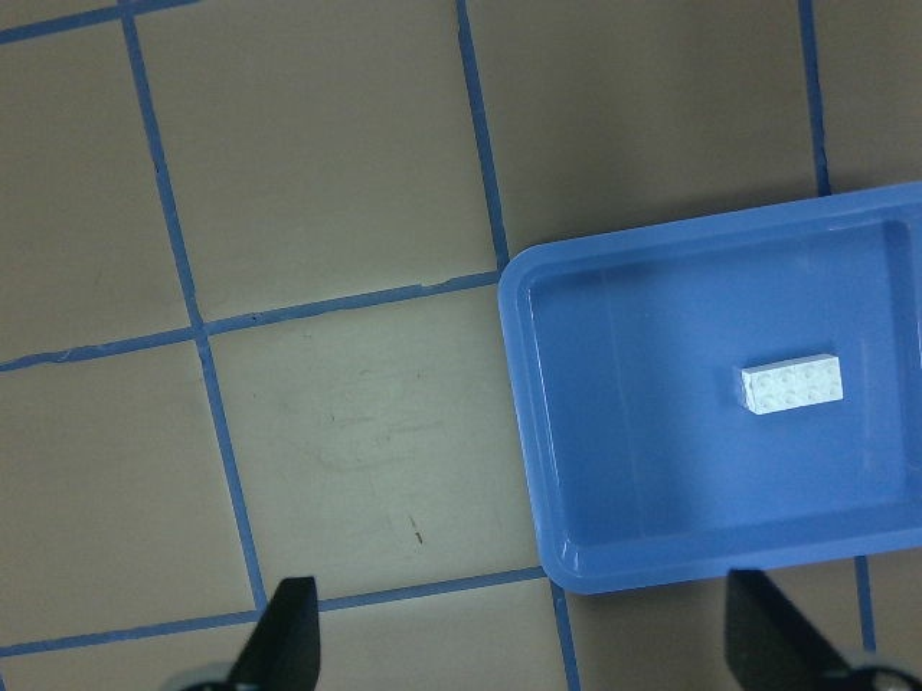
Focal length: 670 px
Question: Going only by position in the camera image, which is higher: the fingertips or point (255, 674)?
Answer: In the camera image, the fingertips appear higher than point (255, 674).

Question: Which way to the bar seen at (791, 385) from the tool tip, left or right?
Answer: Right, judging by the image.

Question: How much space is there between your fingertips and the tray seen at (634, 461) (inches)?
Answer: 15.0 inches in a straight line.

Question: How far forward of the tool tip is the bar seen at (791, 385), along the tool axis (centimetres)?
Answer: 33.0 centimetres along the approach axis.

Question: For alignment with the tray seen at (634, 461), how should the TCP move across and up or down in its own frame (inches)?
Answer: The gripper should go 4.6 inches right and 2.8 inches down.

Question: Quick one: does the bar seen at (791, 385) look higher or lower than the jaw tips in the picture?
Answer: The bar seen at (791, 385) is higher in the picture.

